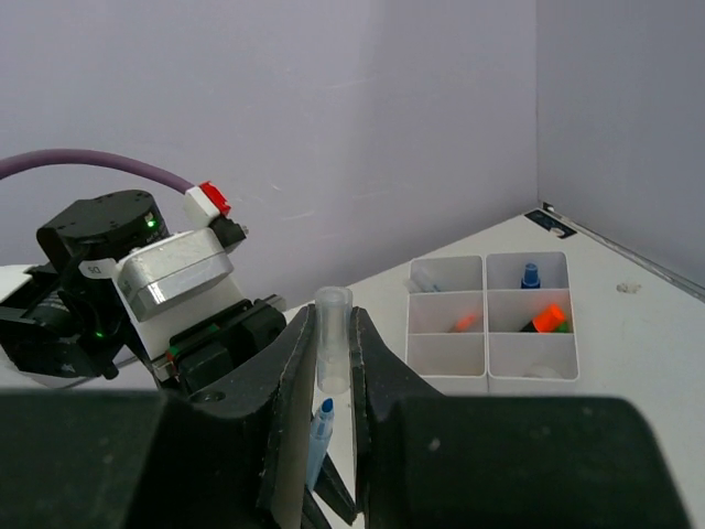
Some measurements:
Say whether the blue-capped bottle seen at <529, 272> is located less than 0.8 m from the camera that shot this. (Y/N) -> Y.
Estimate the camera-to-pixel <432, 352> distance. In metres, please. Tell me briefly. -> 0.540 m, roughly.
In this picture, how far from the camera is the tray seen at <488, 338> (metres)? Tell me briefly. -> Somewhere near 0.498 m.
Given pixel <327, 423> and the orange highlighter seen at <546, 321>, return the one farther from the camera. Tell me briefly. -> The farther one is the orange highlighter seen at <546, 321>.
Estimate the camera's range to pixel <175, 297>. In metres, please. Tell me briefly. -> The depth is 0.183 m.
